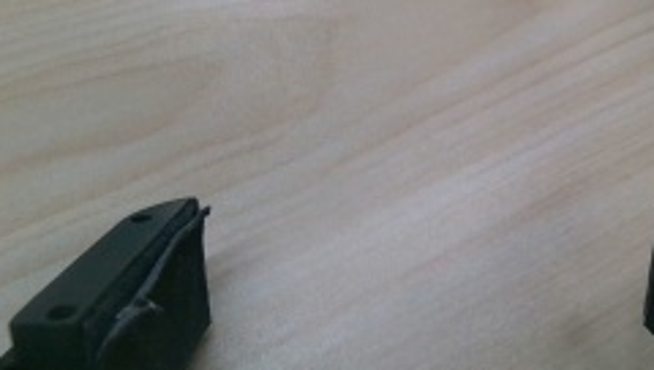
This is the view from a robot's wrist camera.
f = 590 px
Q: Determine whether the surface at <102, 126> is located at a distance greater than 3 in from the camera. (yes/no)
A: Yes
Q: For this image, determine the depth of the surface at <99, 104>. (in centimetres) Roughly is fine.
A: About 13 cm
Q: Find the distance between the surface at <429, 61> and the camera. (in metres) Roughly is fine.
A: About 0.14 m
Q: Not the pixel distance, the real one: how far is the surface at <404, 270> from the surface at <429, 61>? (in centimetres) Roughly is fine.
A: About 5 cm
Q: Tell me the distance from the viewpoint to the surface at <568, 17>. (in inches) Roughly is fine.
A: About 6 in
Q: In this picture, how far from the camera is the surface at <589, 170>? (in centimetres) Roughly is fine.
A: About 13 cm
